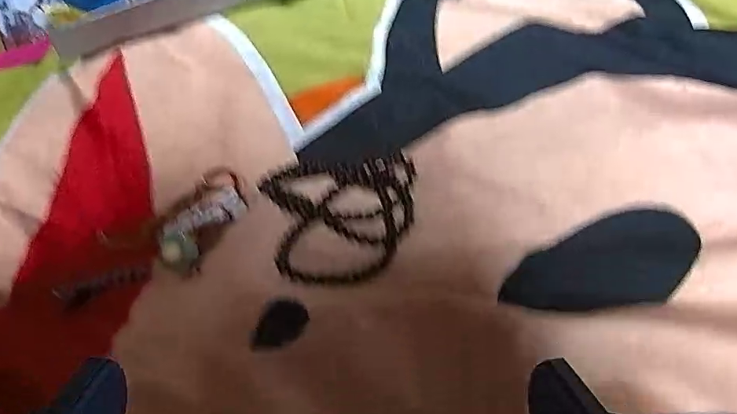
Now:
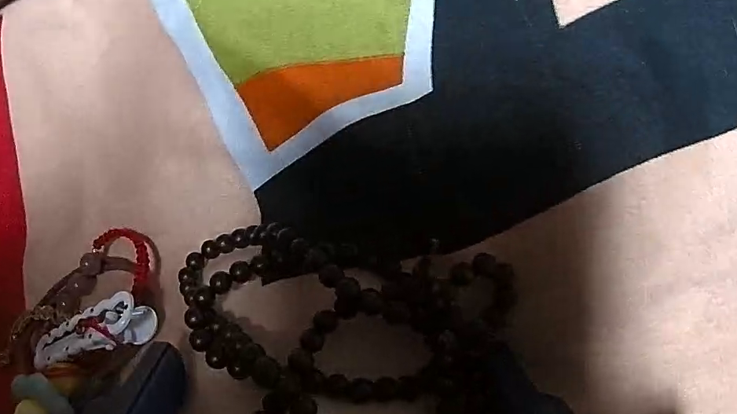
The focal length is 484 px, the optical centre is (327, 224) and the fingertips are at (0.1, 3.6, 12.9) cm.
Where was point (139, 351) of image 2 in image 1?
[237, 220]
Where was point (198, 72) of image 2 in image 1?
[266, 89]
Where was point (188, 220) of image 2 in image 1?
[259, 164]
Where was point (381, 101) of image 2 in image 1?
[357, 100]
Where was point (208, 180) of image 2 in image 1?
[270, 146]
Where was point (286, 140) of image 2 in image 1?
[311, 123]
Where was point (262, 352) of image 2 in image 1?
[305, 200]
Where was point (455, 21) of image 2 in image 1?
[393, 66]
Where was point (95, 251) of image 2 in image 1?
[204, 182]
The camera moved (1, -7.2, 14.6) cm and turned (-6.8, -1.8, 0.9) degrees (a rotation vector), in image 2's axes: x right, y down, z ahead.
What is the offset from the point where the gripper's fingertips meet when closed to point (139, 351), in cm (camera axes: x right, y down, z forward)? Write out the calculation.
Match in image 1: (237, 220)
Lens distortion: noticeable, but triangulation still works here
Without the rotation = (237, 220) rotated by (6.8, 1.8, -0.9) degrees = (252, 164)
Disparity in y = 164 − 351 = -187 px
Pixels from centre = 164 − 224 = -60 px
Depth = (focal length × move down − pixels from centre × move ahead) ÷ disparity = (484 × (-7.2) − (-60) × 14.6) ÷ (-187) = (-3484.8 − (-876)) ÷ (-187) = -2608.8 ÷ (-187) = 14.0 cm
Right of the camera ≈ -5.9 cm
Down from the camera ≈ 4.0 cm
Offset = (right, down, depth) − fingertips = (-5.9, 4.0, 14.0) − (0.1, 3.6, 12.9) = (-6.0, 0.4, 1.1) cm
Between the fingers? no
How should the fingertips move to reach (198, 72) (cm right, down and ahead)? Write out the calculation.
Match in image 1: (266, 89)
Lens distortion: small
Without the rotation = (266, 89) rotated by (6.8, 1.8, -0.9) degrees = (277, 26)
Disparity in x = 277 − 198 = 79 px
Pixels from centre = 277 − 327 = -50 px
Depth = (focal length × move right − pixels from centre × move ahead) ÷ disparity = (484 × 1 − (-50) × 14.6) ÷ 79 = (484 − (-730)) ÷ 79 = 1214 ÷ 79 = 15.4 cm
Right of the camera ≈ -4.3 cm
Down from the camera ≈ -5.1 cm
Offset = (right, down, depth) − fingertips = (-4.3, -5.1, 15.4) − (0.1, 3.6, 12.9) = (-4.4, -8.7, 2.5) cm
Between the fingers? no
